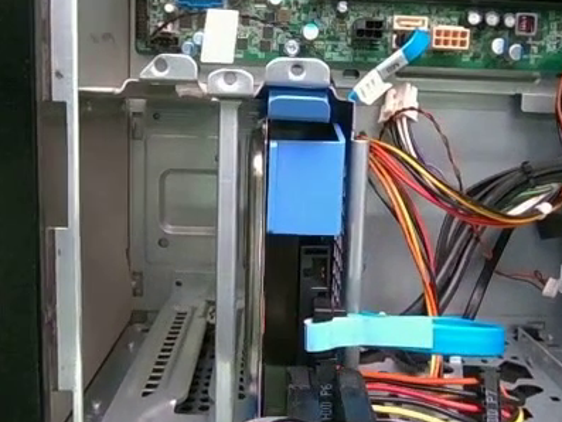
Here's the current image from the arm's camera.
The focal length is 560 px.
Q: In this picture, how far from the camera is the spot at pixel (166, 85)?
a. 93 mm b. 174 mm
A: b
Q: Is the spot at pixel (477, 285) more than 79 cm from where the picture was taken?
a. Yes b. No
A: b
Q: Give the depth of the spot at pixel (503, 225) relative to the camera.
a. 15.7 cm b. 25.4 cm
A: b
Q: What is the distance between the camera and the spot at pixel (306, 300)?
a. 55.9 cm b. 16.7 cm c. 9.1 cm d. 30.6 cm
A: b
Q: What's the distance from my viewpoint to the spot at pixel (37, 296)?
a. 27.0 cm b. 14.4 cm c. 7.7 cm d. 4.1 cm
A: b
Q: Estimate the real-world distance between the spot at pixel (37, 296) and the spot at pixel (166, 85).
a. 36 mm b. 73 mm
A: b
